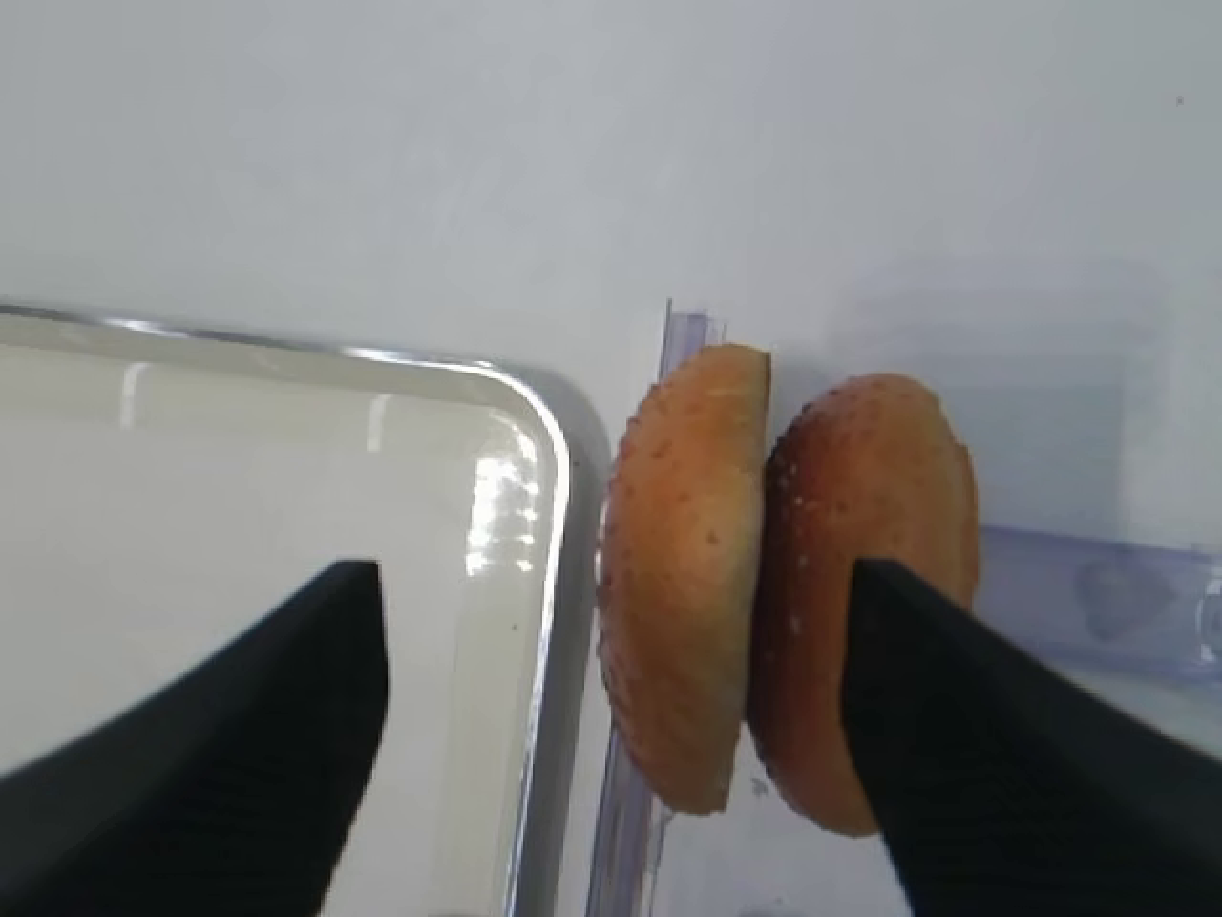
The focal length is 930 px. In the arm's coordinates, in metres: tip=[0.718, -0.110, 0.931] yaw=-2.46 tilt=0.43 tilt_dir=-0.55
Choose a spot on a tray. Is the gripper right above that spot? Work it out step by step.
Tray: at (193, 472)
Going straight down, the gripper lands at: (642, 584)
Gap right in the image ~ -0.148 m
Gap up in the image ~ 0.016 m
Image right, in the arm's axes = (cos(yaw), sin(yaw)) = (cos(-2.46), sin(-2.46)) = (-0.777, -0.630)
Image up, in the arm's axes = (-sin(yaw), cos(yaw)) = (0.630, -0.777)
Move = gap right * image right + gap up * image up = -0.148 * (-0.777, -0.630) + 0.016 * (0.630, -0.777) = (0.125, 0.081) m
New position = tip + move = (0.718, -0.110) + (0.125, 0.081) = (0.843, -0.029) m
Distance to move = sqrt(0.125**2 + 0.081**2) = 0.149 m
Lined up (within 0.02 m)? 0.149 >= 0.02, so no
